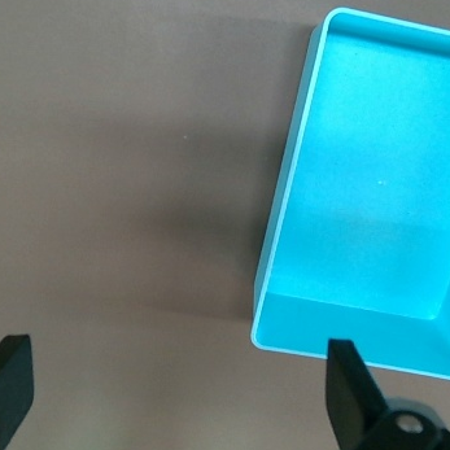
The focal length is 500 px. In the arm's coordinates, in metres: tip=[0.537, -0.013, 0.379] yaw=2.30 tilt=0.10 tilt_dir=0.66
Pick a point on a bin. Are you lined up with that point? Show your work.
Bin: pixel (409, 182)
Spot straight below the gripper: (206, 149)
Error right in the picture ~ 0.219 m
Error up in the picture ~ -0.037 m
Picture right, in the arm's axes = (cos(yaw), sin(yaw)) = (cos(2.30), sin(2.30)) = (-0.666, 0.746)
Picture up, in the arm's axes = (-sin(yaw), cos(yaw)) = (-0.746, -0.666)
Move = error right * picture right + error up * picture up = 0.219 * (-0.666, 0.746) + (-0.037) * (-0.746, -0.666) = (-0.118, 0.188) m
Target = tip + move = (0.537, -0.013) + (-0.118, 0.188) = (0.419, 0.175) m
Distance to move = sqrt((-0.118)**2 + 0.188**2) = 0.222 m
Lined up (within 0.02 m)? 0.222 >= 0.02, so no
